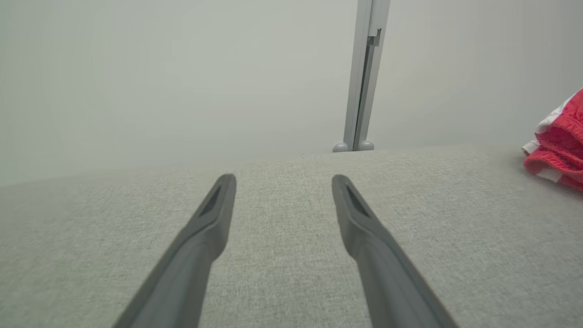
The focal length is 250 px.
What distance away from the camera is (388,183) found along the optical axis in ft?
0.871

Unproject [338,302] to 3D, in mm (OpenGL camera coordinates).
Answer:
(28, -84, -151)

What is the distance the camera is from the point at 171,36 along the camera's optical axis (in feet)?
1.610

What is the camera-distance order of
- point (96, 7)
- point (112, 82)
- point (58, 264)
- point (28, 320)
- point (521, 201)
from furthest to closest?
point (112, 82)
point (96, 7)
point (521, 201)
point (58, 264)
point (28, 320)

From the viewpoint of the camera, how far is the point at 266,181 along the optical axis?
0.278 meters

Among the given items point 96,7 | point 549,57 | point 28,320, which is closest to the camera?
point 28,320

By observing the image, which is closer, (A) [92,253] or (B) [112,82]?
(A) [92,253]

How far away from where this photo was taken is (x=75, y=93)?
1.703 ft

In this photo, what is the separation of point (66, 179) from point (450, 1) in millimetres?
754

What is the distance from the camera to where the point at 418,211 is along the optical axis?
0.221 metres

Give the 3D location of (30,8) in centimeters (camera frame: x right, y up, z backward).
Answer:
(-48.4, 28.8, -43.7)

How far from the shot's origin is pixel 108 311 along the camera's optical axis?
14.9cm

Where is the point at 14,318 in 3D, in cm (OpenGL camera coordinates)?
(-17.3, -9.6, -14.5)

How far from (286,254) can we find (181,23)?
0.497 meters

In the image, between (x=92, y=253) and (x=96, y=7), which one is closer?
(x=92, y=253)

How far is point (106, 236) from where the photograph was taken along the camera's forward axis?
0.679 ft

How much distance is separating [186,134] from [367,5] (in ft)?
1.592

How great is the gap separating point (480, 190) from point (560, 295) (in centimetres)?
11.6

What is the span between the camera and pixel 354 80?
0.583 meters

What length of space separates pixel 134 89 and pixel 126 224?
1.381 feet

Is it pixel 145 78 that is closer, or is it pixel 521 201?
pixel 521 201

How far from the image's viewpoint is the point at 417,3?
518 millimetres

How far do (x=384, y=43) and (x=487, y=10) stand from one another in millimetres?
241
